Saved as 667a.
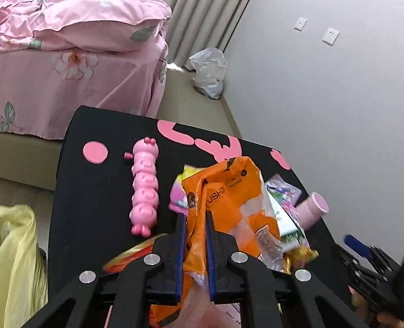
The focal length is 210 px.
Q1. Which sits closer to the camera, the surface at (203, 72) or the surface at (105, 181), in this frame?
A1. The surface at (105, 181).

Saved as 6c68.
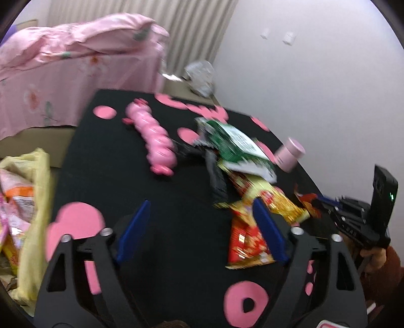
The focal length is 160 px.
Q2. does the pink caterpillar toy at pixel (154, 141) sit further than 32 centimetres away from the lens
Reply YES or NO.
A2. NO.

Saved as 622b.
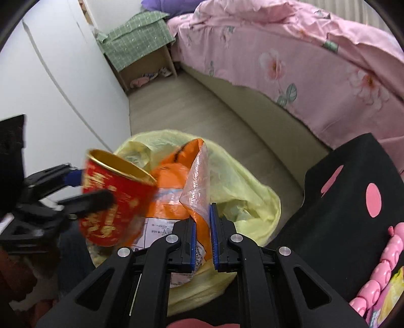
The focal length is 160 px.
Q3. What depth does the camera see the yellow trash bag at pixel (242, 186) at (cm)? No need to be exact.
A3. Around 15 centimetres.

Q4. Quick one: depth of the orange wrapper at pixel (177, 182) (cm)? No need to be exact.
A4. Around 15 centimetres.

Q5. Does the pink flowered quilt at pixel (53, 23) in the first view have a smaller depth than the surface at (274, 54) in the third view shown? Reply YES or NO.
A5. YES.

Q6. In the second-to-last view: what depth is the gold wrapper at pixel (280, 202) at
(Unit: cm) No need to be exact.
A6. Around 18 centimetres.

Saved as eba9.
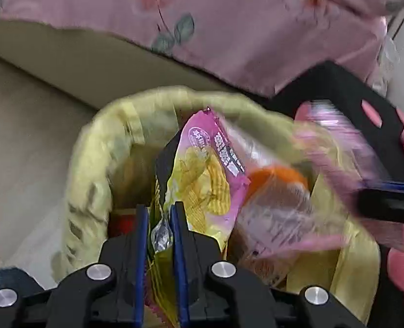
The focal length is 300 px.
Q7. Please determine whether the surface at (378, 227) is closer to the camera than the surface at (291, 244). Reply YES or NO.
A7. YES.

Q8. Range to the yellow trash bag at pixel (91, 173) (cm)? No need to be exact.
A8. Around 17 centimetres.

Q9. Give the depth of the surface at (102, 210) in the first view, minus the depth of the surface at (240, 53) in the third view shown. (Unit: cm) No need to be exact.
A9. -28 centimetres.

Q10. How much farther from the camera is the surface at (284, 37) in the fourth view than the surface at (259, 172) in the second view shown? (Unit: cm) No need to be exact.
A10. 33 centimetres.

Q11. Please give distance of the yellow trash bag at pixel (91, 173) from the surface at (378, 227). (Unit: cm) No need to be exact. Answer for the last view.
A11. Around 18 centimetres.

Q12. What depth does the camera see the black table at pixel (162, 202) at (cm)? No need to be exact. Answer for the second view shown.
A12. Around 16 centimetres.

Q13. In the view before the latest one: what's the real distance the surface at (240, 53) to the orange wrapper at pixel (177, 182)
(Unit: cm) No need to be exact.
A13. Around 62 centimetres.

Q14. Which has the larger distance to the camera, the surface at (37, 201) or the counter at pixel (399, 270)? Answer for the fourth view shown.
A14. The surface at (37, 201).

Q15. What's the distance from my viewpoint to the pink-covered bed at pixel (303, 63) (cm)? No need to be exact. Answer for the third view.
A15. Around 27 centimetres.

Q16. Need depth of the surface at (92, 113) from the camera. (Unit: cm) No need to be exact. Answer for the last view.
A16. Around 86 centimetres.

